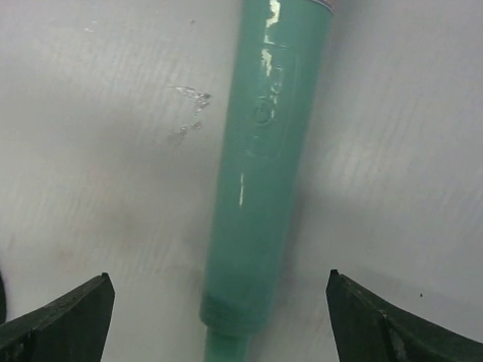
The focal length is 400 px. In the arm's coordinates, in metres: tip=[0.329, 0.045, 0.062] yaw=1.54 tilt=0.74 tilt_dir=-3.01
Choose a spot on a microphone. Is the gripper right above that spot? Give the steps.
Microphone: pixel (268, 168)
Spot straight below the gripper: (225, 274)
Gap right in the image ≈ 0.018 m
Gap up in the image ≈ 0.043 m
Image right, in the arm's axes = (cos(yaw), sin(yaw)) = (cos(1.54), sin(1.54)) = (0.031, 1.000)
Image up, in the arm's axes = (-sin(yaw), cos(yaw)) = (-1.000, 0.031)
Move = gap right * image right + gap up * image up = 0.018 * (0.031, 1.000) + 0.043 * (-1.000, 0.031) = (-0.042, 0.019) m
Goal = tip + move = (0.329, 0.045) + (-0.042, 0.019) = (0.287, 0.064) m
Distance to move = sqrt((-0.042)^2 + 0.019^2) = 0.046 m
Lined up (within 0.02 m)? 0.046 >= 0.02, so no
